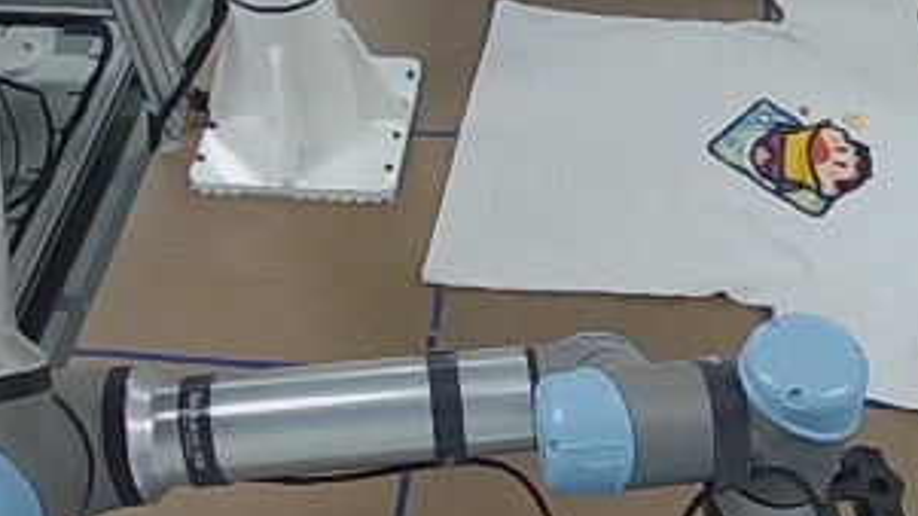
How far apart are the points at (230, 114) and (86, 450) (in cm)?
88.7
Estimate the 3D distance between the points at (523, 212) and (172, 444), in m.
0.746
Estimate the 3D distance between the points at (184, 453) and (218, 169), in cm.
79.4
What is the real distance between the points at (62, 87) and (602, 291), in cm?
192.2
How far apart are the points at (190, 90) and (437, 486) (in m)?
0.641
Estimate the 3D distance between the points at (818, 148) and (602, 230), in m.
0.324
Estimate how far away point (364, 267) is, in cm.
135.4
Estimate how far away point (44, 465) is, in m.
0.617
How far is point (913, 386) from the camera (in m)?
1.245
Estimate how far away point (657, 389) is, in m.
0.666
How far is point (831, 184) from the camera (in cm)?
143.2
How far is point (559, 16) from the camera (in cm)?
164.3
